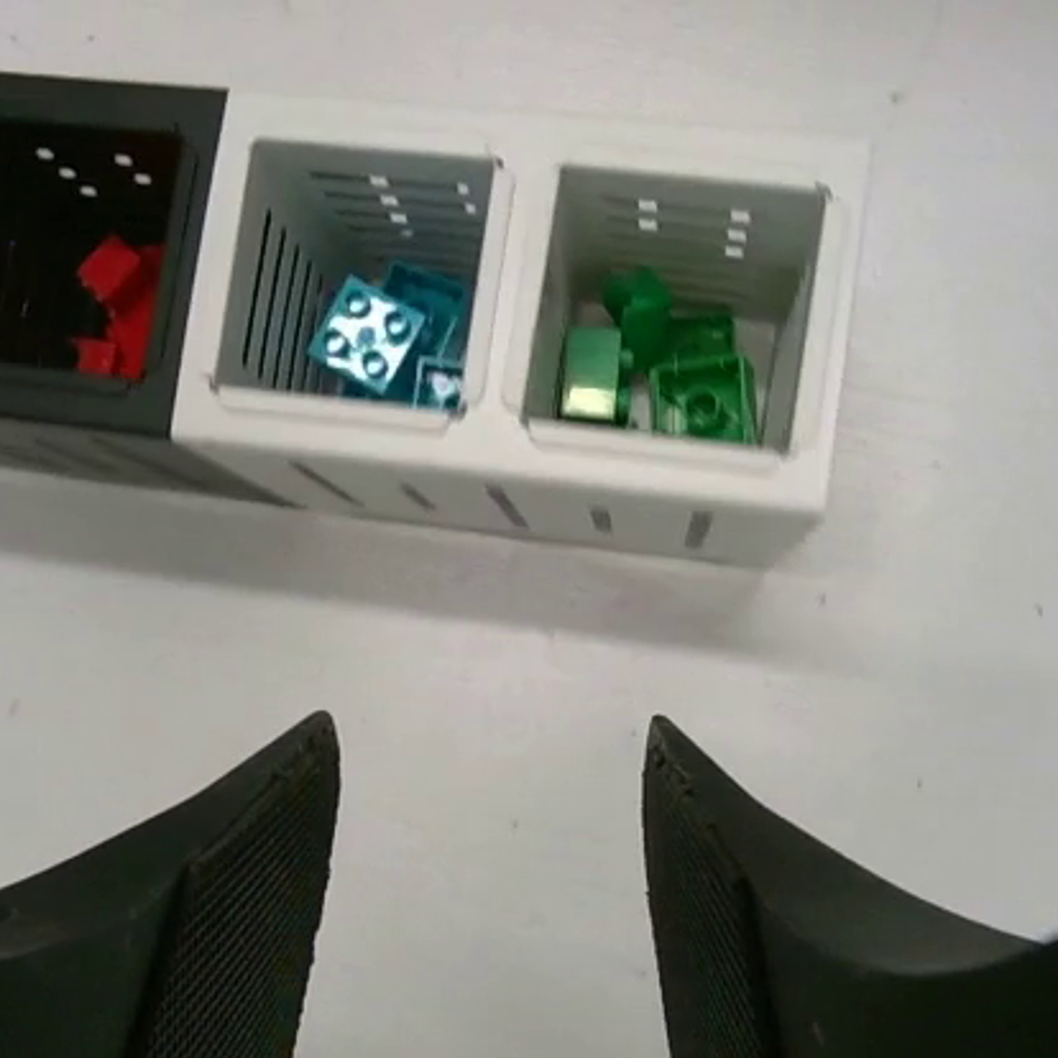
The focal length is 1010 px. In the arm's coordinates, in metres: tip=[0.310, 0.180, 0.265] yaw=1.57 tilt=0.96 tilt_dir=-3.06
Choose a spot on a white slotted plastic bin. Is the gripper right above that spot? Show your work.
White slotted plastic bin: at (525, 205)
Going straight down, the gripper lands at: (596, 714)
Error right in the image ≈ -0.012 m
Error up in the image ≈ 0.144 m
Image right, in the arm's axes = (cos(yaw), sin(yaw)) = (cos(1.57), sin(1.57)) = (0.001, 1.000)
Image up, in the arm's axes = (-sin(yaw), cos(yaw)) = (-1.000, 0.001)
Move = error right * image right + error up * image up = -0.012 * (0.001, 1.000) + 0.144 * (-1.000, 0.001) = (-0.144, -0.012) m
Target = tip + move = (0.310, 0.180) + (-0.144, -0.012) = (0.166, 0.168) m
Distance to move = sqrt((-0.144)^2 + (-0.012)^2) = 0.144 m
Lined up (within 0.02 m)? 0.144 >= 0.02, so no
